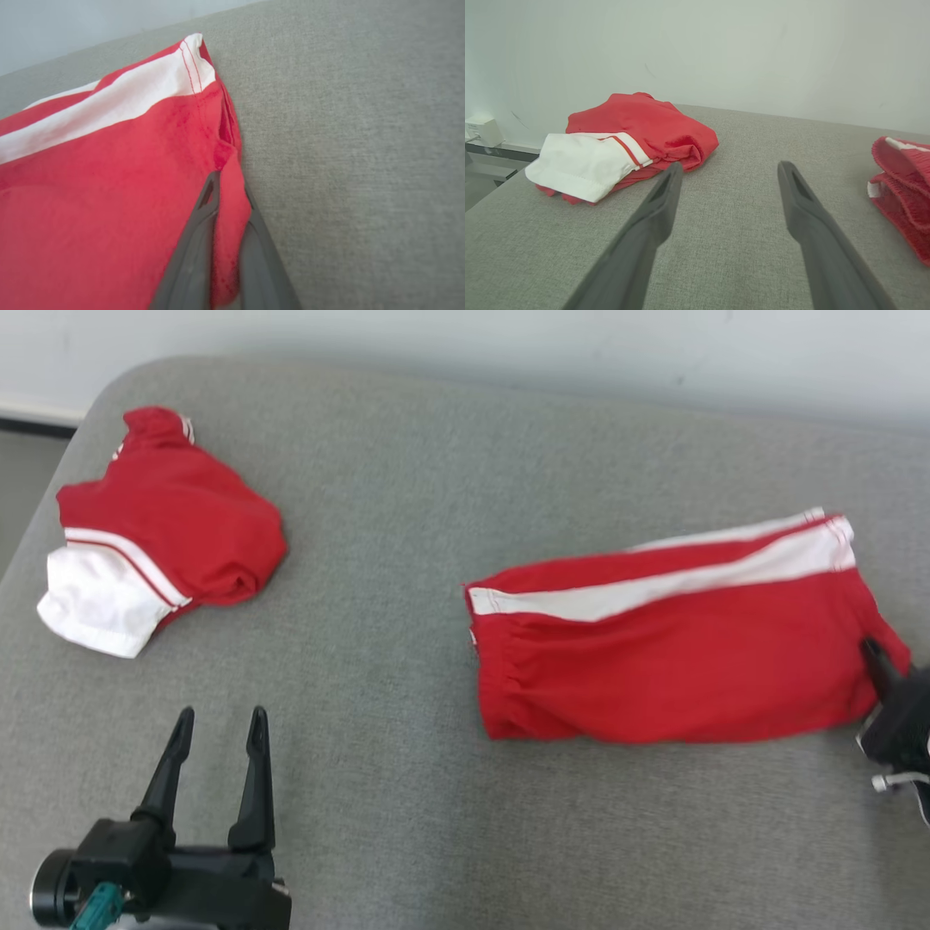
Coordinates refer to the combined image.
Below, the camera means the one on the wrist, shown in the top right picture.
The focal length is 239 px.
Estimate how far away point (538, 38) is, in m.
0.592
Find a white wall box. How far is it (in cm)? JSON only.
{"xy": [484, 129], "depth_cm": 73.5}
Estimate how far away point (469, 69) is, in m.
0.664
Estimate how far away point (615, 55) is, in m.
0.590
